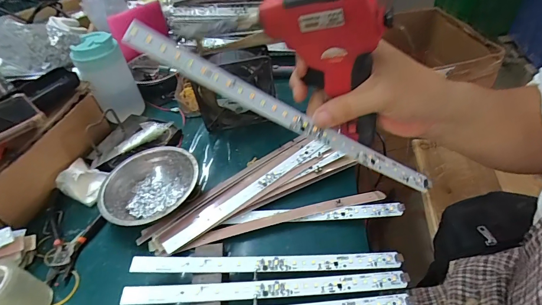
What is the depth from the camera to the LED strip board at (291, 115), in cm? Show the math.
Opposite edges: (126, 30), (423, 190)
Actual size across the view: about 27.3 cm
Size in the image = sqrt((423 - 126)^2 + (190 - 30)^2) = 337 px
Focal length: about 330 px
Depth = focal length * actual size / size in the image = 330 * 27.3 / 337 = 26.7 cm
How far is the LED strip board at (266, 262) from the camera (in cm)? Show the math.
Opposite edges: (129, 265), (403, 260)
Actual size across the view: about 29.3 cm
Size in the image = sqrt((403 - 129)^2 + (265 - 260)^2) = 274 px
Depth = focal length * actual size / size in the image = 330 * 29.3 / 274 = 35.3 cm
